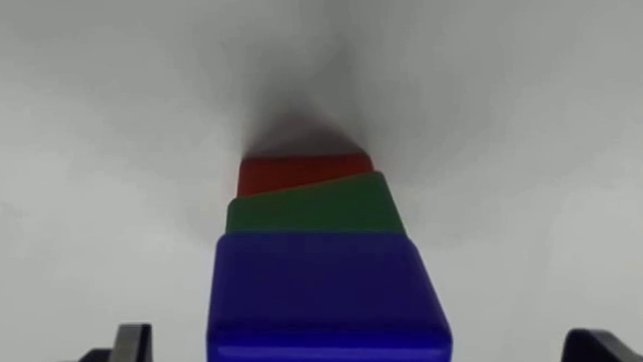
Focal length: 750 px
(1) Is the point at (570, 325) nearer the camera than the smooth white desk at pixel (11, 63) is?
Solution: no
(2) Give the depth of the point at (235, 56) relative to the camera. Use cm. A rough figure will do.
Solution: about 28 centimetres
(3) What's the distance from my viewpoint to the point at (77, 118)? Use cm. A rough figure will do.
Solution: about 28 centimetres
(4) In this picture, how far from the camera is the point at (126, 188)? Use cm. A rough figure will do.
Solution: about 29 centimetres
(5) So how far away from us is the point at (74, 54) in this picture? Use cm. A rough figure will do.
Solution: about 27 centimetres
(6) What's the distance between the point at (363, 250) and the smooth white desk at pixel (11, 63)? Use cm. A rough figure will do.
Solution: about 17 centimetres
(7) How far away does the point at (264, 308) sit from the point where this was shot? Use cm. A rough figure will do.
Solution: about 16 centimetres
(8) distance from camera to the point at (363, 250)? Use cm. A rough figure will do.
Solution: about 18 centimetres
